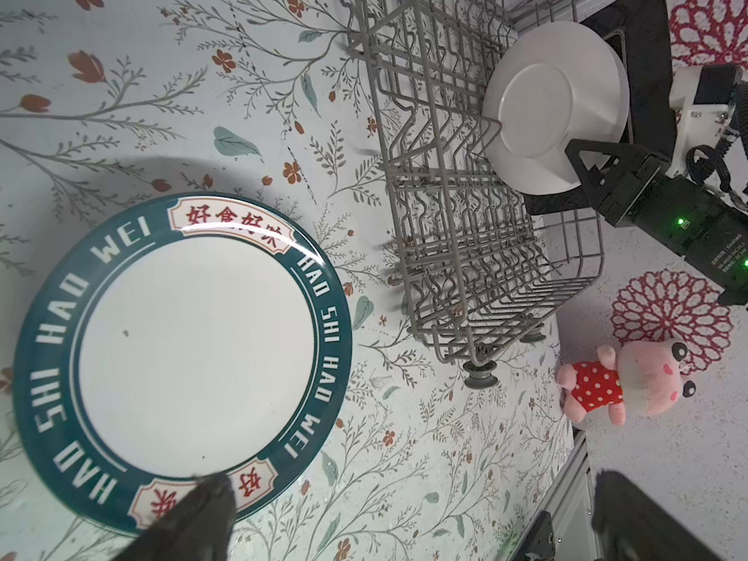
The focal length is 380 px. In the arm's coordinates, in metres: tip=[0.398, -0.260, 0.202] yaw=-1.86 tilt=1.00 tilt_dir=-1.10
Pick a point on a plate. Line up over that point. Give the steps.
Plate: at (182, 353)
Spot straight below the gripper: (183, 406)
Error right in the image ≈ -0.002 m
Error up in the image ≈ 0.028 m
Image right, in the arm's axes = (cos(yaw), sin(yaw)) = (cos(-1.86), sin(-1.86)) = (-0.285, -0.958)
Image up, in the arm's axes = (-sin(yaw), cos(yaw)) = (0.958, -0.285)
Move = error right × image right + error up × image up = -0.002 × (-0.285, -0.958) + 0.028 × (0.958, -0.285) = (0.027, -0.006) m
Target = tip + move = (0.398, -0.260) + (0.027, -0.006) = (0.425, -0.266) m
Length of the move = √(0.027² + (-0.006)²) = 0.028 m
Lined up before the move (within 0.02 m)? 0.028 ≥ 0.02, so no
